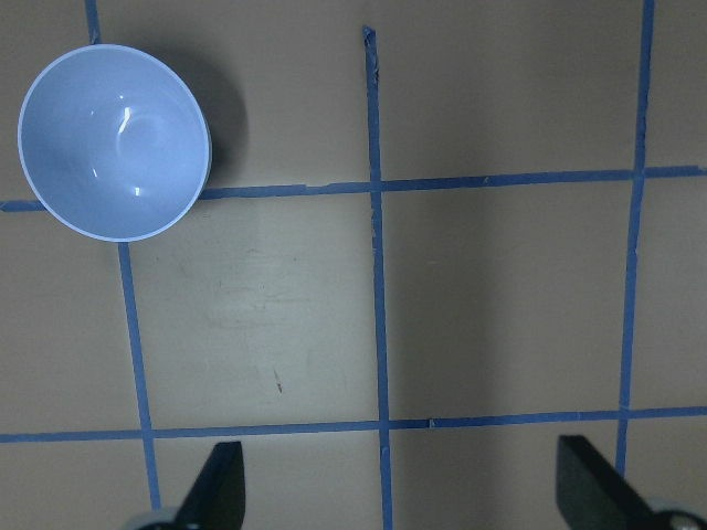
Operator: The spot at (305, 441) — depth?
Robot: Approximately 52.1 centimeters.
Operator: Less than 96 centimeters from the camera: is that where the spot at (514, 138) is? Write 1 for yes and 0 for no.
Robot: 1
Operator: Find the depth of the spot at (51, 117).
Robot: Approximately 41.3 centimeters.
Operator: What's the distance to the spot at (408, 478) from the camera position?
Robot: Approximately 52.8 centimeters.
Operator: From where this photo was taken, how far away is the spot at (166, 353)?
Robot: Approximately 50.4 centimeters.
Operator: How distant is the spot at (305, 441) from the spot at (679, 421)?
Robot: Approximately 37.6 centimeters.
